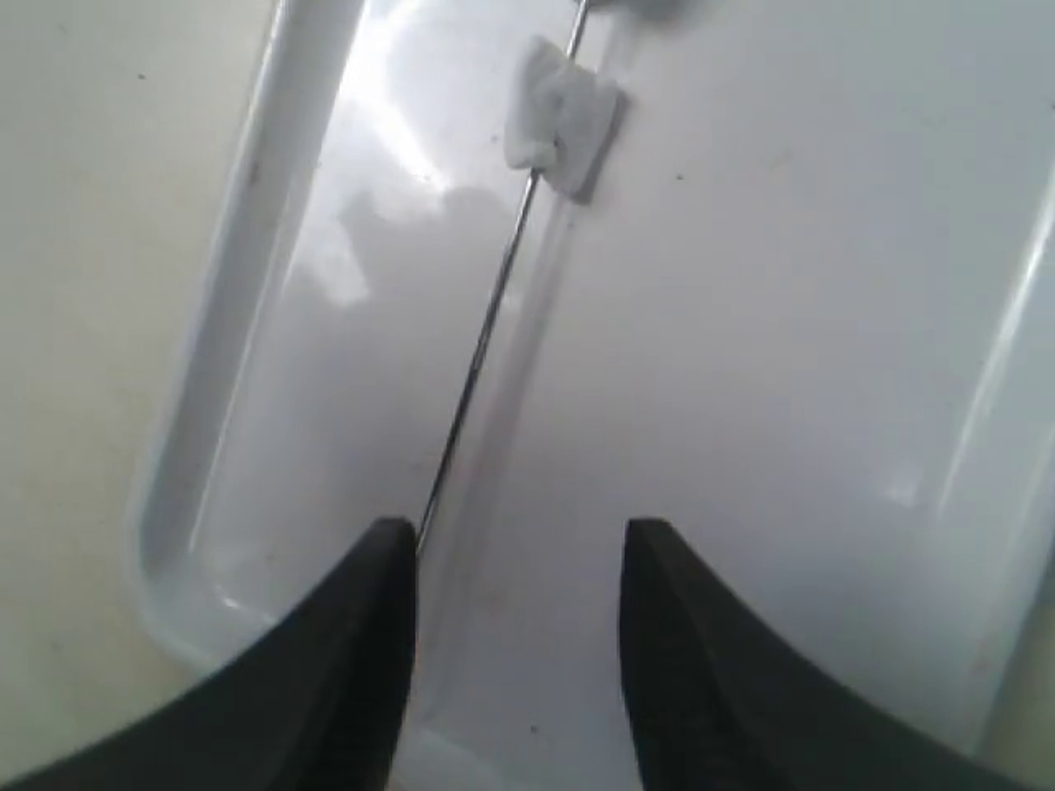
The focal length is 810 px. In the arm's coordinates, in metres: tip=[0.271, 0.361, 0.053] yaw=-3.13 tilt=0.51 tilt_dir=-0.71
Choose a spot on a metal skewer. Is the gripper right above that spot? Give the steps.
Metal skewer: pixel (437, 486)
Spot straight below the gripper: (625, 504)
Offset right in the picture ~ -0.046 m
Offset up in the picture ~ 0.001 m
Picture right, in the arm's axes = (cos(yaw), sin(yaw)) = (cos(-3.13), sin(-3.13)) = (-1.000, -0.012)
Picture up, in the arm's axes = (-sin(yaw), cos(yaw)) = (0.012, -1.000)
Move = offset right * picture right + offset up * picture up = -0.046 * (-1.000, -0.012) + 0.001 * (0.012, -1.000) = (0.046, 0.000) m
Goal = tip + move = (0.271, 0.361) + (0.046, 0.000) = (0.317, 0.361) m
Distance to move = sqrt(0.046**2 + 0.000**2) = 0.046 m
Lined up (within 0.02 m)? 0.046 >= 0.02, so no
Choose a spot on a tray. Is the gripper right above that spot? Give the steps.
Tray: pixel (778, 346)
Spot straight below the gripper: (625, 504)
Offset right in the picture ~ 0.030 m
Offset up in the picture ~ 0.035 m
Picture right, in the arm's axes = (cos(yaw), sin(yaw)) = (cos(-3.13), sin(-3.13)) = (-1.000, -0.012)
Picture up, in the arm's axes = (-sin(yaw), cos(yaw)) = (0.012, -1.000)
Move = offset right * picture right + offset up * picture up = 0.030 * (-1.000, -0.012) + 0.035 * (0.012, -1.000) = (-0.030, -0.035) m
Goal = tip + move = (0.271, 0.361) + (-0.030, -0.035) = (0.241, 0.326) m
Distance to move = sqrt((-0.030)**2 + (-0.035)**2) = 0.046 m
Lined up (within 0.02 m)? 0.046 >= 0.02, so no
